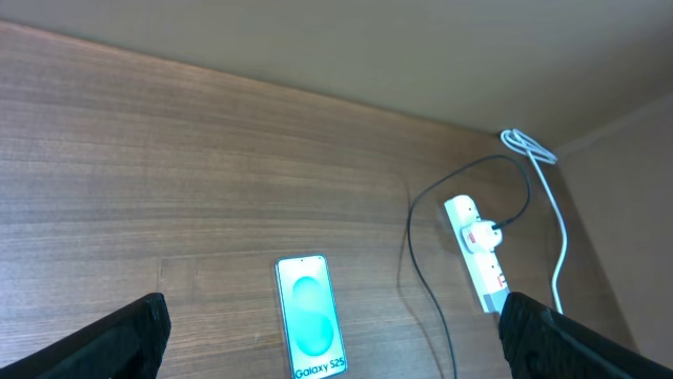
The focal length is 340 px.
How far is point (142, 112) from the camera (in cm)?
43.1
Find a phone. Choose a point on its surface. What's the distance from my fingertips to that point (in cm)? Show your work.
Where the fingertips would meet: at (333, 311), depth ≈ 9.5 cm
Phone: at (317, 351), depth ≈ 40.8 cm
Ahead = object depth − fingertip depth = 40.8 − 9.5 = 31.3 cm
Right of the fingertips ≈ -2.3 cm
Down from the fingertips ≈ 15.9 cm
Straight-line distance = √(ahead² + right² + down²) = √(31.3² + (-2.3)² + 15.9²) = 35.2 cm
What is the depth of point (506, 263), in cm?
65.2
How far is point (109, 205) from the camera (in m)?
0.371
